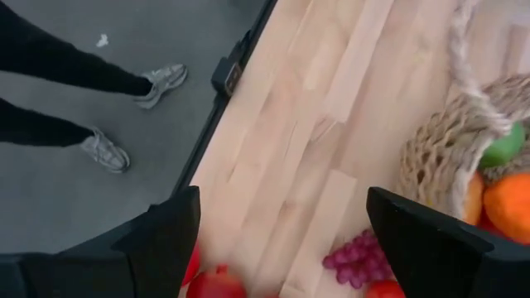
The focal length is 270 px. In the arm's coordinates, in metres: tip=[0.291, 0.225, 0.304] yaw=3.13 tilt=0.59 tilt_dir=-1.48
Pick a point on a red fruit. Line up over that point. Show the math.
Red fruit: pixel (217, 284)
Going straight down, the gripper lands at: (283, 208)
Error right in the image ≈ -0.085 m
Error up in the image ≈ -0.095 m
Image right, in the arm's axes = (cos(yaw), sin(yaw)) = (cos(3.13), sin(3.13)) = (-1.000, 0.012)
Image up, in the arm's axes = (-sin(yaw), cos(yaw)) = (-0.012, -1.000)
Move = error right * image right + error up * image up = -0.085 * (-1.000, 0.012) + (-0.095) * (-0.012, -1.000) = (0.086, 0.094) m
Goal = tip + move = (0.291, 0.225) + (0.086, 0.094) = (0.377, 0.319) m
Length of the move = sqrt(0.086^2 + 0.094^2) = 0.127 m
Already lined up (within 0.02 m)? 0.127 >= 0.02, so no
